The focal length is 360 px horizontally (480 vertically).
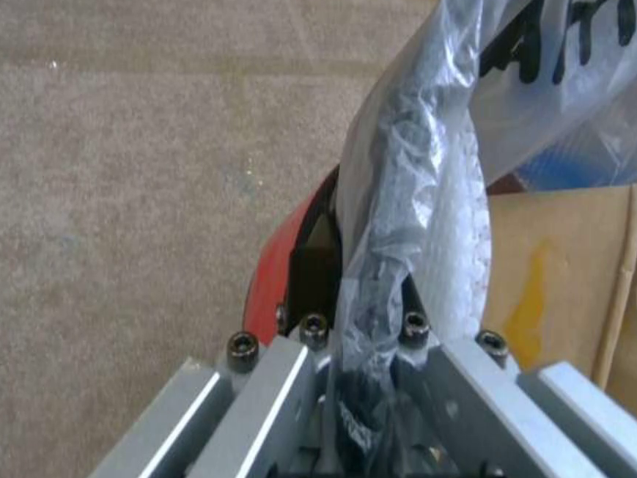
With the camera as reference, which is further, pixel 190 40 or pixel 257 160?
pixel 190 40

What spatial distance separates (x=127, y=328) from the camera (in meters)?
0.409

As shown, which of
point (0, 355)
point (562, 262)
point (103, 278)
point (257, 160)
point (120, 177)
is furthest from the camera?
point (257, 160)

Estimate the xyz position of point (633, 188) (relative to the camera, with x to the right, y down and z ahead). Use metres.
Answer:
(0.133, -0.016, 0.154)

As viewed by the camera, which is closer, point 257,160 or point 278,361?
point 278,361

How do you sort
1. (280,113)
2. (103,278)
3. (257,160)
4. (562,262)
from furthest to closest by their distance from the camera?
(280,113)
(257,160)
(103,278)
(562,262)

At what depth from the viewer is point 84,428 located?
355 millimetres

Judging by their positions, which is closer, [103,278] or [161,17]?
[103,278]

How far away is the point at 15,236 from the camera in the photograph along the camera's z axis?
0.411 meters

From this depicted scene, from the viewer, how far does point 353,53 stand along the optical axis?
81.4cm

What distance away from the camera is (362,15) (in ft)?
2.966

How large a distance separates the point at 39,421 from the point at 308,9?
768mm

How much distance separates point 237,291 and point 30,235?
9.87 inches

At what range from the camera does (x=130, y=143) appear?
1.698 ft

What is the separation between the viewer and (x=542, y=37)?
0.113 m

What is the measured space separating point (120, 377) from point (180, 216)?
177 millimetres

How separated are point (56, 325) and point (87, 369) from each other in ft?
0.178

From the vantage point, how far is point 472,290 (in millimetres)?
113

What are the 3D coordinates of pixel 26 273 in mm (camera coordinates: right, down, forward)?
(-334, 30, 397)

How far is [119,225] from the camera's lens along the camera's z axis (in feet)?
1.507

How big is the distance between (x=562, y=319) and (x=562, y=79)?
0.078m

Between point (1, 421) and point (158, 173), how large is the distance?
0.920 feet

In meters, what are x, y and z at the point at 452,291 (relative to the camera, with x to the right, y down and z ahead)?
(0.042, 0.012, 0.112)
